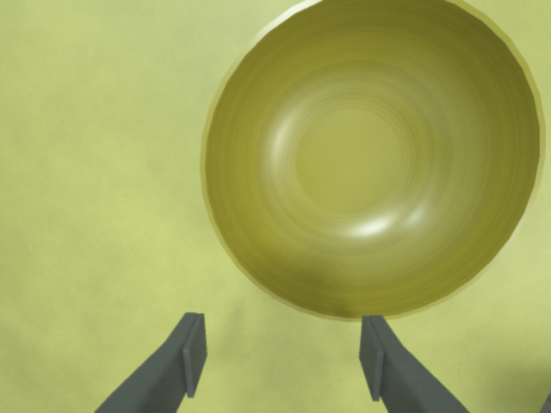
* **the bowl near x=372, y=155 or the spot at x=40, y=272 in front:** The bowl near x=372, y=155.
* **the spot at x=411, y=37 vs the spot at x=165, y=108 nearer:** The spot at x=411, y=37.
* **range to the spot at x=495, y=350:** 27 cm.
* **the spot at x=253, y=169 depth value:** 21 cm.
